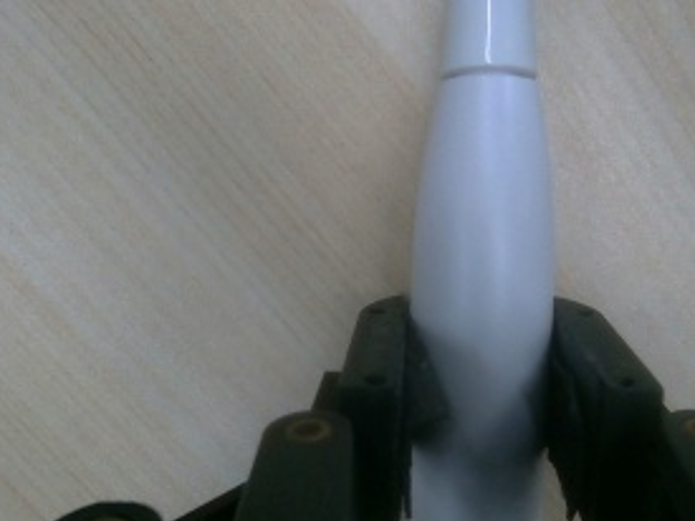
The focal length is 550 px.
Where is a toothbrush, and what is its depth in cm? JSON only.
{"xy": [481, 292], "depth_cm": 8.4}
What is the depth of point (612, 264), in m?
0.11
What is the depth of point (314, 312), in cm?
11.3
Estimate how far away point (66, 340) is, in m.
0.11
